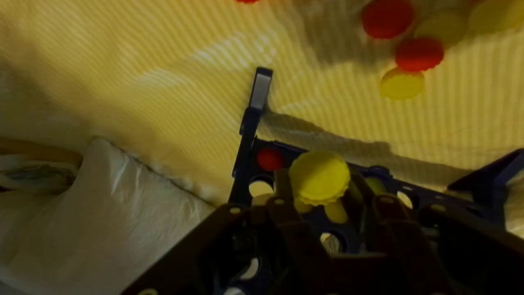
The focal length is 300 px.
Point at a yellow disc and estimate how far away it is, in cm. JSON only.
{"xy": [319, 175], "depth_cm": 14.7}
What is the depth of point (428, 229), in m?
0.119
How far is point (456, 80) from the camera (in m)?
0.226
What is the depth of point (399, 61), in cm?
22.0
